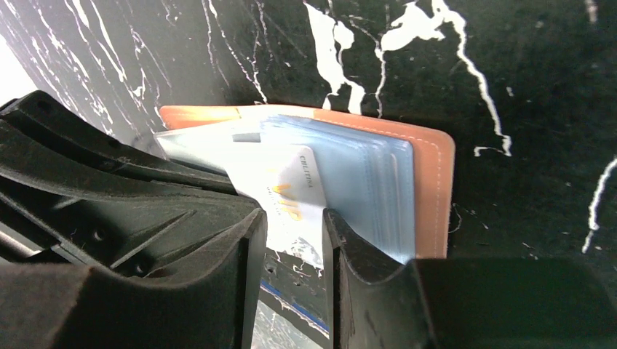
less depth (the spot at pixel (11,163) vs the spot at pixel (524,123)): the spot at pixel (524,123)
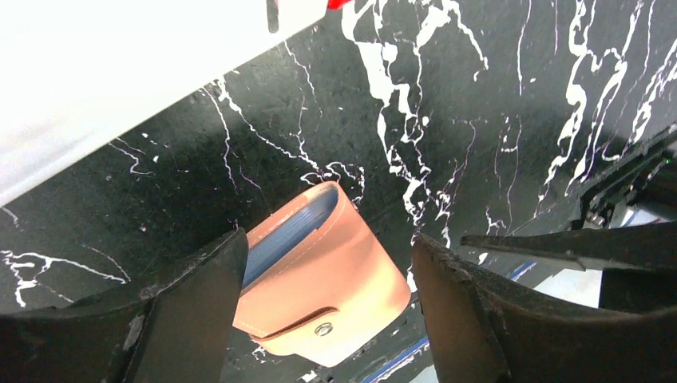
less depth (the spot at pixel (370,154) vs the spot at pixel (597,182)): the spot at pixel (370,154)
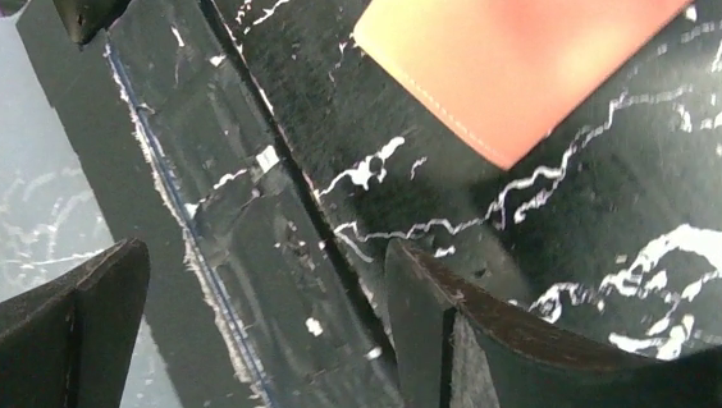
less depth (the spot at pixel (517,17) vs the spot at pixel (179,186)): the spot at pixel (517,17)
